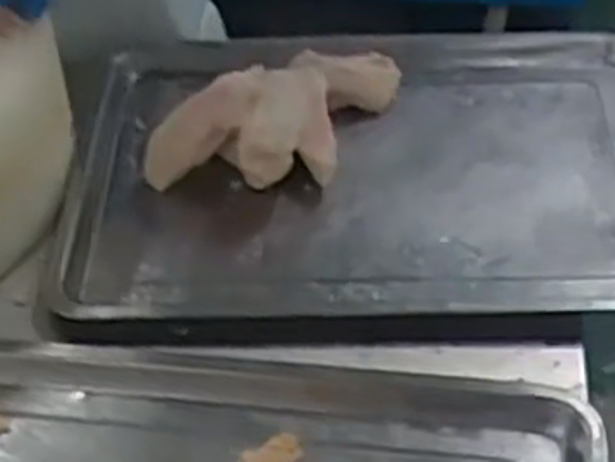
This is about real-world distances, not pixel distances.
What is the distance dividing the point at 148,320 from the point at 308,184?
186 mm

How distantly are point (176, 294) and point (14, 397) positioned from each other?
0.136 meters

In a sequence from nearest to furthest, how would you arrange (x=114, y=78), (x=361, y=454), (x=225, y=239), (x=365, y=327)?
(x=361, y=454), (x=365, y=327), (x=225, y=239), (x=114, y=78)

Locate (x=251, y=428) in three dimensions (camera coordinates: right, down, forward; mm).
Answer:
(-36, 129, 710)

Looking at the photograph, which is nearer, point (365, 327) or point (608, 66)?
point (365, 327)

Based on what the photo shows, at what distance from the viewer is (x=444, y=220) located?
2.820ft

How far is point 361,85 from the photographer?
0.959 metres

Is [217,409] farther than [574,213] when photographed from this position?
No

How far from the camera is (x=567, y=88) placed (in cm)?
98.5

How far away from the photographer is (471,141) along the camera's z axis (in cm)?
92.9

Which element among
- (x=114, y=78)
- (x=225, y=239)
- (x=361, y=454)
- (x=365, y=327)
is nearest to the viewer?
(x=361, y=454)

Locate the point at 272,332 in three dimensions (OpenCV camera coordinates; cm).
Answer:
(-2.5, 7.2, 77.0)

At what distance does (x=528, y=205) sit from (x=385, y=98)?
17.8cm

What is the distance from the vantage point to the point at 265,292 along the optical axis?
797mm

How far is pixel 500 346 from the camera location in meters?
0.768

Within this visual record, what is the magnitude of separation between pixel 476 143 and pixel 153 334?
330mm

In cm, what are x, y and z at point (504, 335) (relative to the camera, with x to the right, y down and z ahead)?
(13.8, 7.4, 76.7)

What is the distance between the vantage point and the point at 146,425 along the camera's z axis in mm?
716

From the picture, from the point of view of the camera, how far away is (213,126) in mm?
848

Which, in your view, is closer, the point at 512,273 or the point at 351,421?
the point at 351,421

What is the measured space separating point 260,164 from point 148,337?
0.529ft

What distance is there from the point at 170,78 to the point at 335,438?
0.470m

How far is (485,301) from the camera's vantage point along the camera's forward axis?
763 mm
